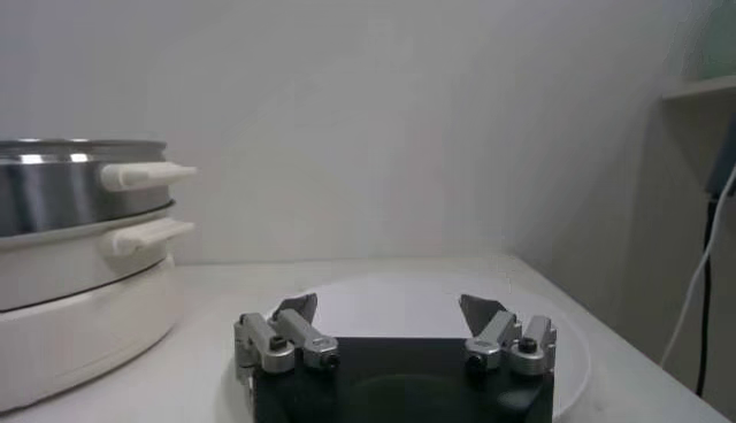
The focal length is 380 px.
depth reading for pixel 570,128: 65.2 centimetres
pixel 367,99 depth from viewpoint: 64.9 centimetres
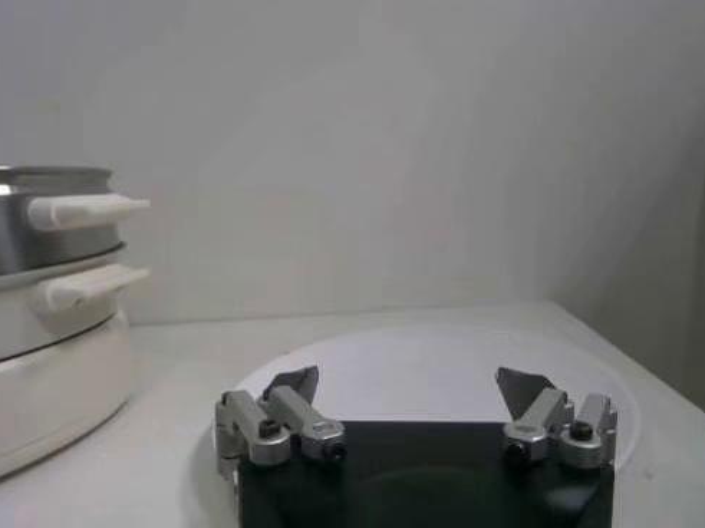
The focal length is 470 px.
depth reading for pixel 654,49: 60.2 centimetres
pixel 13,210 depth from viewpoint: 34.2 centimetres
